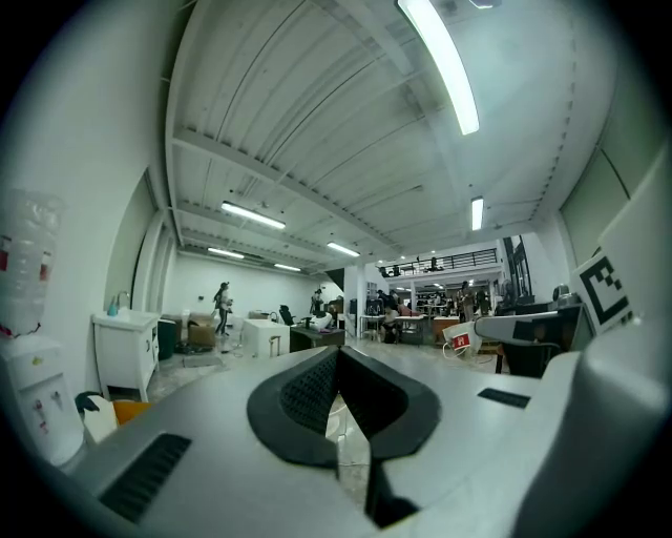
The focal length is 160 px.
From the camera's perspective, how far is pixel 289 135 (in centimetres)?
142.1

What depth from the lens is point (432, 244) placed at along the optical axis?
4260 mm

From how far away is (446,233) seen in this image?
3.62 meters

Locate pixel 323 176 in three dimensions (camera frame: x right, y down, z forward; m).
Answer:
(-0.189, -1.317, 2.074)

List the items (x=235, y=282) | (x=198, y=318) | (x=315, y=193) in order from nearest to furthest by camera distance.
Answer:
(x=315, y=193), (x=198, y=318), (x=235, y=282)

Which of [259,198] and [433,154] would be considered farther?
[259,198]

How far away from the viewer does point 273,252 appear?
17.233 feet

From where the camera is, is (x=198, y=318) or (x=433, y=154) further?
(x=198, y=318)

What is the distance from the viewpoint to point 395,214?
2996 mm

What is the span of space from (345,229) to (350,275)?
2.50 metres

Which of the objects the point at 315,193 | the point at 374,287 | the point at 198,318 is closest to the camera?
the point at 315,193

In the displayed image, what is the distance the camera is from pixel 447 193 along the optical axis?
2202mm

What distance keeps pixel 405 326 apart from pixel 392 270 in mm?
2459

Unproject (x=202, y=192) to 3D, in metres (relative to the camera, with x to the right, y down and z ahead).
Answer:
(-2.427, -1.357, 2.182)

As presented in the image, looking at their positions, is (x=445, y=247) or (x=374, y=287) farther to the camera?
(x=374, y=287)

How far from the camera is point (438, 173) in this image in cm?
184.0

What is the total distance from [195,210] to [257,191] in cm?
155.5

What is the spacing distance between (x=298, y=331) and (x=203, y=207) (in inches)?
123.96

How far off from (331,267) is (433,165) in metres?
4.55

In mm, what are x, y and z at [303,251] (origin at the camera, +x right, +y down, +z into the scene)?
(-1132, -564, 5317)

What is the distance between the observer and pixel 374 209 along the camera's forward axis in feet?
9.40

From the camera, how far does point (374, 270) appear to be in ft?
19.61

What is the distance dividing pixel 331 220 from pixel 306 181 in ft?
3.96
